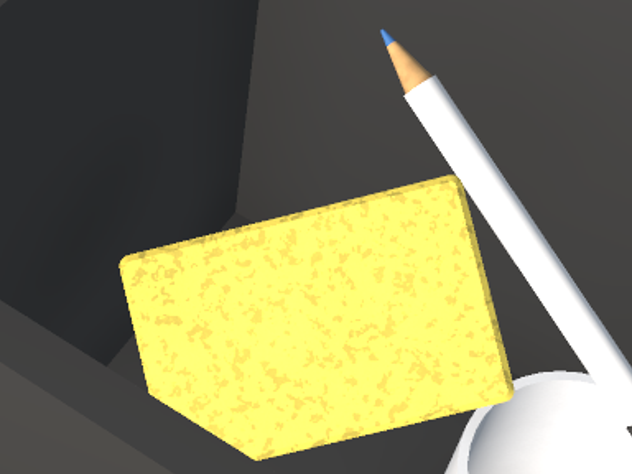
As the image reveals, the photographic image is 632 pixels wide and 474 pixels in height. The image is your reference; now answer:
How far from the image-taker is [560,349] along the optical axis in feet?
1.607

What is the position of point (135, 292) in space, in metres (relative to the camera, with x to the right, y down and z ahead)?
(-0.051, 0.016, 0.389)

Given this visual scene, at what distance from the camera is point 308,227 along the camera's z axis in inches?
15.23

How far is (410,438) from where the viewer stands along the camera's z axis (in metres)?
0.496

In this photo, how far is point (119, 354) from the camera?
0.501m

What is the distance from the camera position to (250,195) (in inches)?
20.80

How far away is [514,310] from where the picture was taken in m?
0.488

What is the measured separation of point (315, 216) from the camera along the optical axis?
15.23 inches

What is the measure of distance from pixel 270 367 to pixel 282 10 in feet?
0.405

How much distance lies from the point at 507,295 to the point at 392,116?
81 millimetres

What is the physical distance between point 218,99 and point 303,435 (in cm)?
12.9

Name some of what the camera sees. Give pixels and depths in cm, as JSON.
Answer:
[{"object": "sponge", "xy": [323, 321], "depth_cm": 38.6}, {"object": "pen", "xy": [535, 259], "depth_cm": 38.3}]

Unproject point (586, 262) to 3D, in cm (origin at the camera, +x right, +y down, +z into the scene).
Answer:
(8.8, 0.8, 44.8)

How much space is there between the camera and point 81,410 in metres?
0.249
